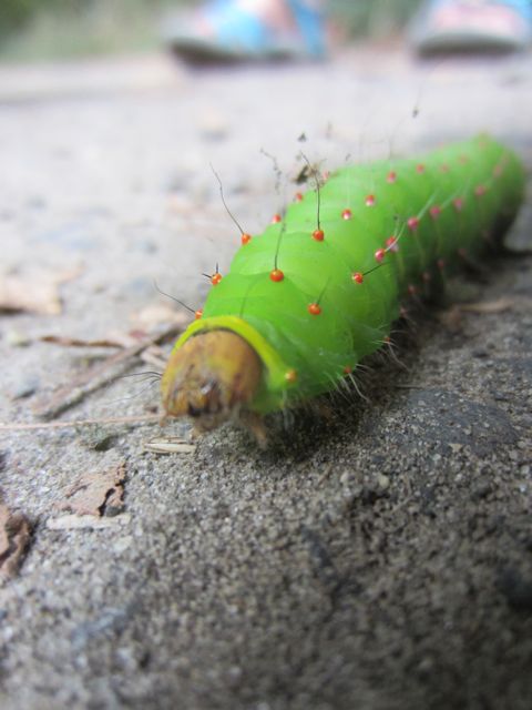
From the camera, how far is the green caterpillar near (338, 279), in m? About 0.072 m
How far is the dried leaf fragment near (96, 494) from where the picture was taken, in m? About 0.069 m
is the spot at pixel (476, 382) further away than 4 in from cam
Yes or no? No
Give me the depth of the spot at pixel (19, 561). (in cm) About 6.4 cm
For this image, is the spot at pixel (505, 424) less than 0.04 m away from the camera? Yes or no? No
